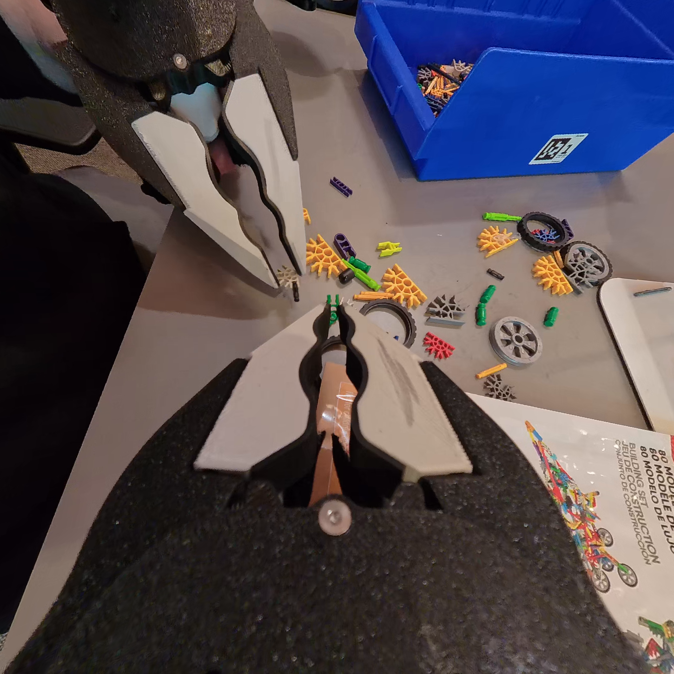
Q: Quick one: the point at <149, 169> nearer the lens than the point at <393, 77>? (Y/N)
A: Y
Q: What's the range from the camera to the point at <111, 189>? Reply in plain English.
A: Its depth is about 0.331 meters.
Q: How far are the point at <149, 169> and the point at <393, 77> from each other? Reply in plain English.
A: About 0.236 meters apart.
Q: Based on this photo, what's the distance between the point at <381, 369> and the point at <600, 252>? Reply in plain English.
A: Straight line: 0.300 meters.
